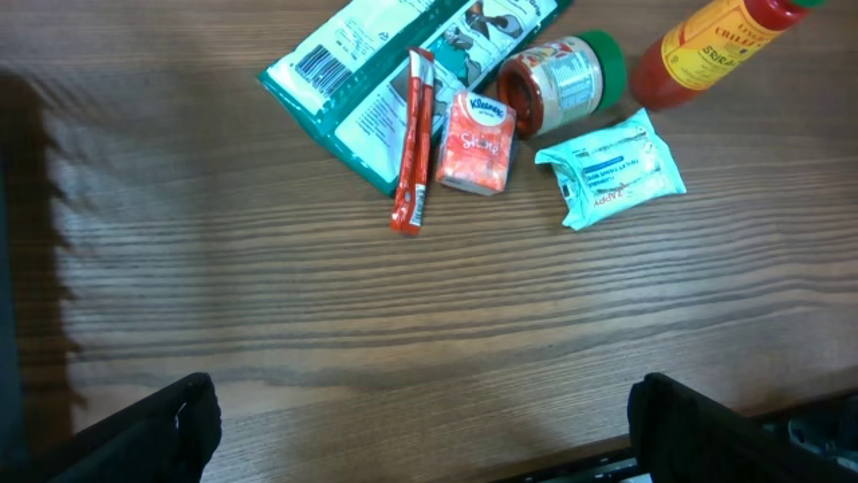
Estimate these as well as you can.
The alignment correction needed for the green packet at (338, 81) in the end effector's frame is 7.3 cm left and 3.5 cm up.
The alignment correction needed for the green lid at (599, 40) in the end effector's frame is 13.4 cm right and 6.5 cm up.
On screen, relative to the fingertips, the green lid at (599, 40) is higher.
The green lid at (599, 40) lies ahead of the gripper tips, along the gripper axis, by 30.6 cm.
